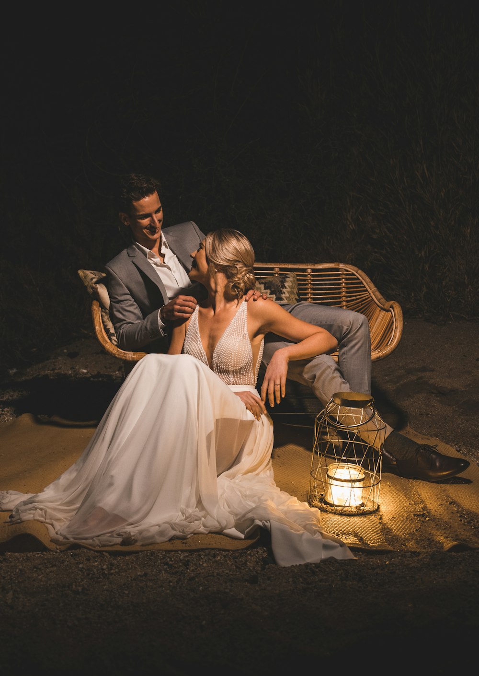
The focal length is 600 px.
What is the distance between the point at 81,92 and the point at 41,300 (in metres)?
2.33

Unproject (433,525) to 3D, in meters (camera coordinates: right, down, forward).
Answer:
(0.81, 0.78, 2.51)

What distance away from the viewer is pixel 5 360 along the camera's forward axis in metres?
5.66

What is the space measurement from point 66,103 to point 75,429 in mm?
4200

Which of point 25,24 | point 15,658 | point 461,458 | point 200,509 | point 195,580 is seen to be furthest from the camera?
point 25,24

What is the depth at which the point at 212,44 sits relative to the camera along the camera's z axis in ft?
20.4

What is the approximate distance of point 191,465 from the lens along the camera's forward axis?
242 cm

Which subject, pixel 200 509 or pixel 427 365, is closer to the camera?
pixel 200 509

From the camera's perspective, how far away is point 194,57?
247 inches

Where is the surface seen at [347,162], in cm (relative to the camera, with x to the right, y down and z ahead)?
(106, -173, 594)

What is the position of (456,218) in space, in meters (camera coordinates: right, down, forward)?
(2.03, -1.11, 5.64)

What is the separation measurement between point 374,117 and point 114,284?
144 inches

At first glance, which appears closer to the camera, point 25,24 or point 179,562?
point 179,562

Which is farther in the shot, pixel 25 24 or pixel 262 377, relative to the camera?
pixel 25 24

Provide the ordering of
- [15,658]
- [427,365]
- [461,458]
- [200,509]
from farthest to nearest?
[427,365], [461,458], [200,509], [15,658]

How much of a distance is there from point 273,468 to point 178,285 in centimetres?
121

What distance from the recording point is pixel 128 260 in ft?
11.3

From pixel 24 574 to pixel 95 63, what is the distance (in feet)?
19.0

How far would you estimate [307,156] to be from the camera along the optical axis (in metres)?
6.11

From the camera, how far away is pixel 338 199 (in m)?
6.12

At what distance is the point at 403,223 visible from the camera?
568 centimetres

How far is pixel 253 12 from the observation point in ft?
20.5

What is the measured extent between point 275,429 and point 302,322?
976 mm
